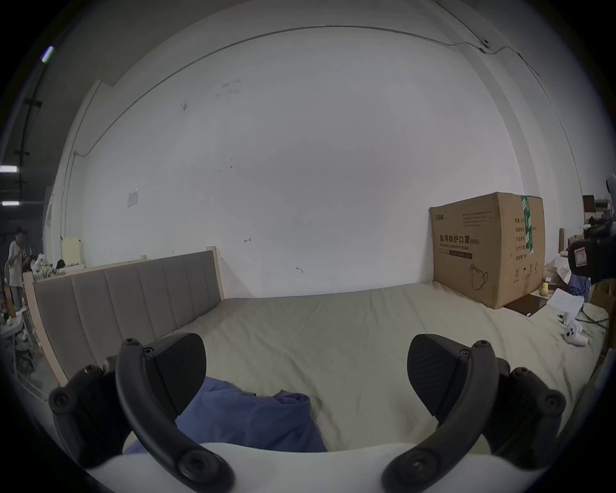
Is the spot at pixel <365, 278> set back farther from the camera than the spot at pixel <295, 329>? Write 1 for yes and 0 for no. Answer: 1
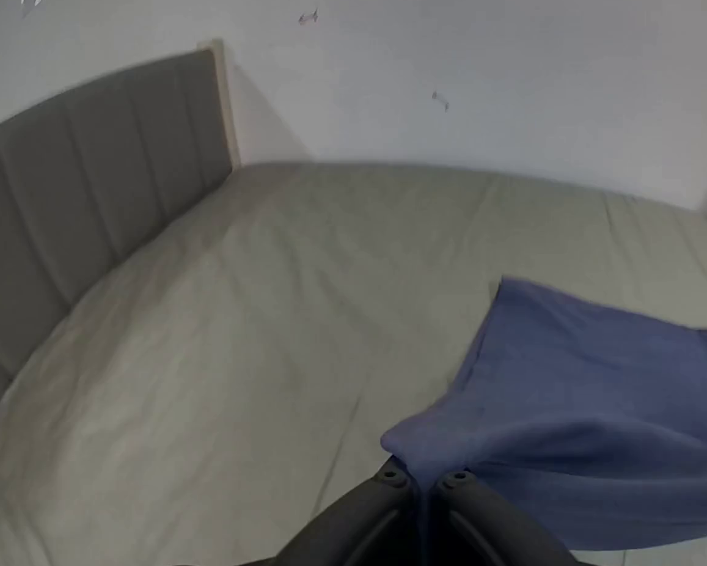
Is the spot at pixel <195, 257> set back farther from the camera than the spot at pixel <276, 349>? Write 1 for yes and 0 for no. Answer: 1
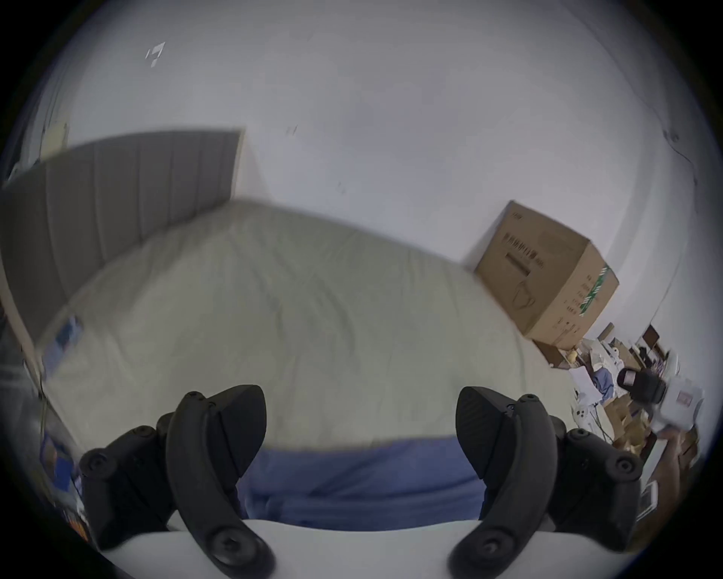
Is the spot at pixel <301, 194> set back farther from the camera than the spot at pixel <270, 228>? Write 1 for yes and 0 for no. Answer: 1
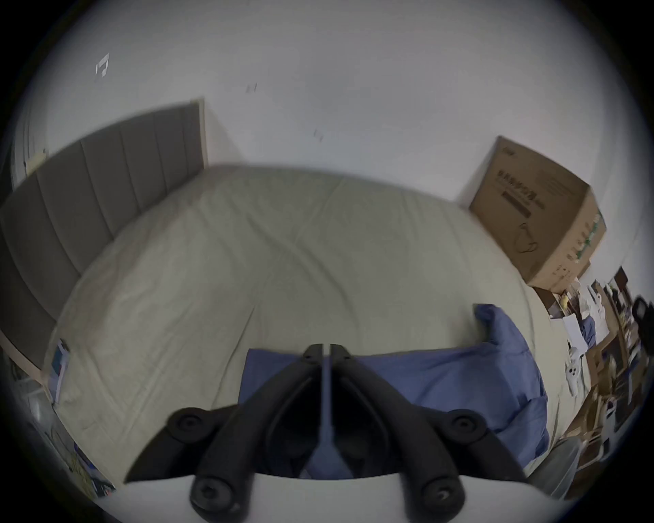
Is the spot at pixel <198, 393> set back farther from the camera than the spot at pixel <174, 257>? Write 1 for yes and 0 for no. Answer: 0
